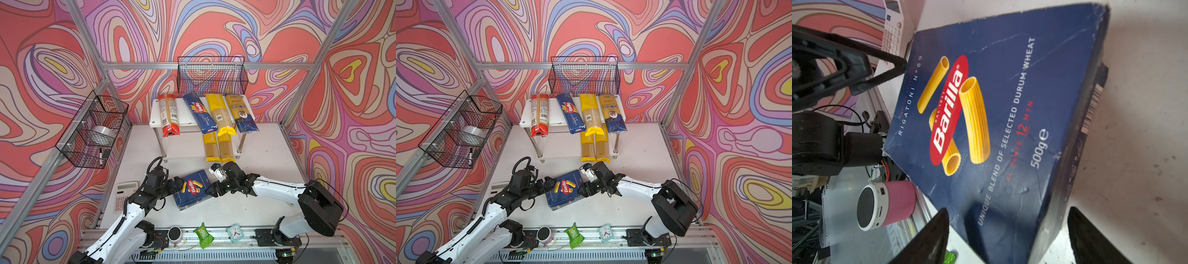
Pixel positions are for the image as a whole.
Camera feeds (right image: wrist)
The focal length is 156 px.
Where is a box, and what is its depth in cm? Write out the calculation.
Pixel: (996, 109)
Edge pixels: (959, 235), (1014, 13)
Size in the image = √((1014 - 959)² + (235 - 13)²) = 229 px
True size ≈ 13.6 cm
Depth = focal length · true size / size in the image = 156 · 13.6 / 229 = 9.3 cm
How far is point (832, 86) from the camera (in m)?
0.113
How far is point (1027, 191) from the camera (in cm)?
7.7
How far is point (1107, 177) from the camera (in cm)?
12.2
